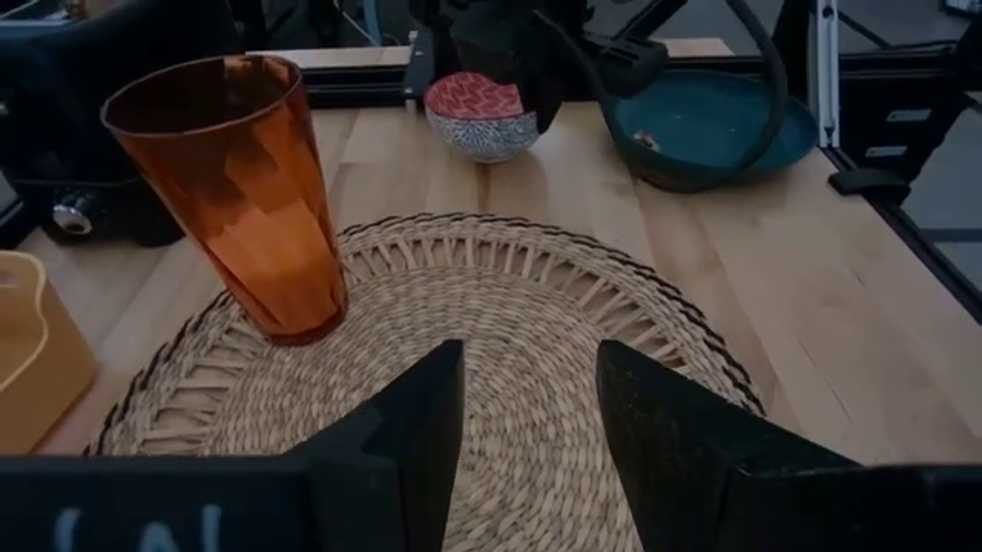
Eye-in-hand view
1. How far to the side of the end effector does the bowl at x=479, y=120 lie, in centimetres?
2.4 centimetres left
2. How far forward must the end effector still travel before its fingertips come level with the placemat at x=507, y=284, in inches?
approx. 9.6 inches
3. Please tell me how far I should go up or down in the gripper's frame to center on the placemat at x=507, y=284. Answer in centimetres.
7.0 centimetres down
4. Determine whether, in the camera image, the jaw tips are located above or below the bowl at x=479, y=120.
below
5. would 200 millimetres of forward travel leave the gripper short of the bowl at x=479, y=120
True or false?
true
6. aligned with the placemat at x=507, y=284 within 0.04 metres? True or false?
false
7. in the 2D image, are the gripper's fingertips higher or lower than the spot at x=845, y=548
higher
